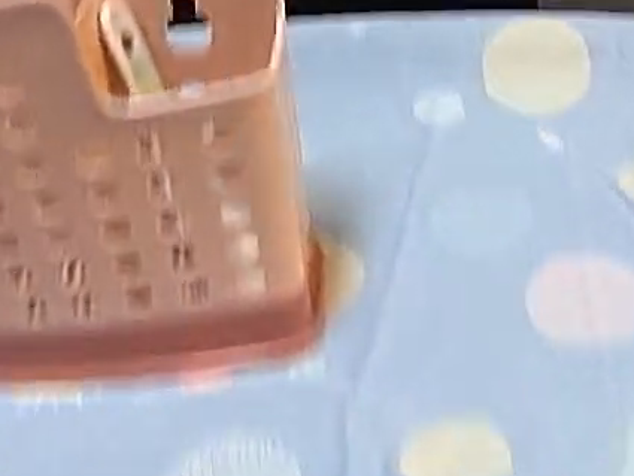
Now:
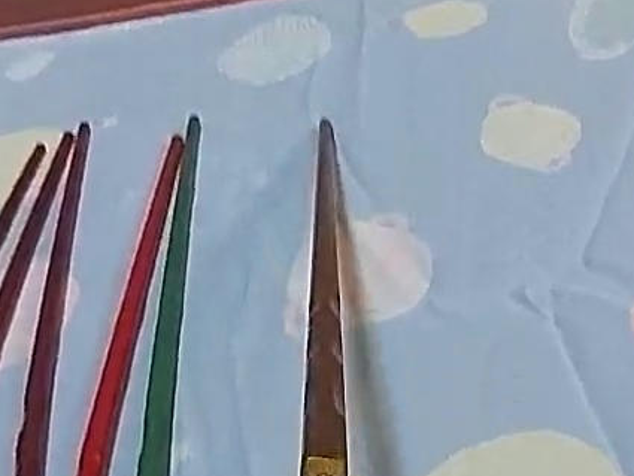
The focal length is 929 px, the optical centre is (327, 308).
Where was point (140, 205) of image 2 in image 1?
out of view
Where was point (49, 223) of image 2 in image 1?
out of view
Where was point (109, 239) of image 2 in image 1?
out of view
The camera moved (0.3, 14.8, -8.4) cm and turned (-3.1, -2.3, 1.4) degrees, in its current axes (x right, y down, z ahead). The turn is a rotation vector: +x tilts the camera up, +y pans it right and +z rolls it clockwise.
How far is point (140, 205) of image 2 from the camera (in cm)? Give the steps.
In image 1: out of view, so can't triangulate
Depth by eye: about 30.6 cm
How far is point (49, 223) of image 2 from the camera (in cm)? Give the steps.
In image 1: out of view, so can't triangulate
Depth by eye: about 30.9 cm
